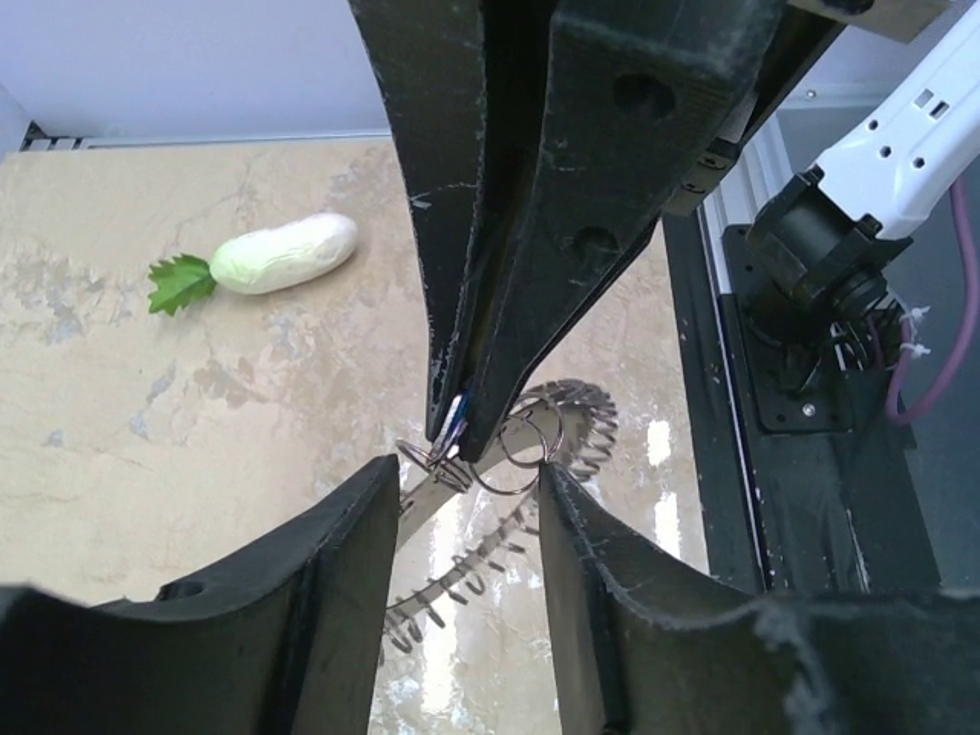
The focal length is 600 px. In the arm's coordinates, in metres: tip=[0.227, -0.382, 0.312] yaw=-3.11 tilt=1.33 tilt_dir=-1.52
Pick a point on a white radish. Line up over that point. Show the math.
White radish: pixel (264, 261)
Going straight down, the gripper lands at: (466, 470)
Offset right in the picture ≈ -0.211 m
Offset up in the picture ≈ 0.274 m
Picture right, in the arm's axes = (cos(yaw), sin(yaw)) = (cos(-3.11), sin(-3.11)) = (-1.000, -0.032)
Picture up, in the arm's axes = (-sin(yaw), cos(yaw)) = (0.032, -1.000)
Move = offset right * picture right + offset up * picture up = -0.211 * (-1.000, -0.032) + 0.274 * (0.032, -1.000) = (0.220, -0.267) m
Goal = tip + move = (0.227, -0.382) + (0.220, -0.267) = (0.447, -0.649) m
Distance to move = sqrt(0.220^2 + (-0.267)^2) = 0.346 m
Lined up already (within 0.02 m)? 0.346 >= 0.02, so no
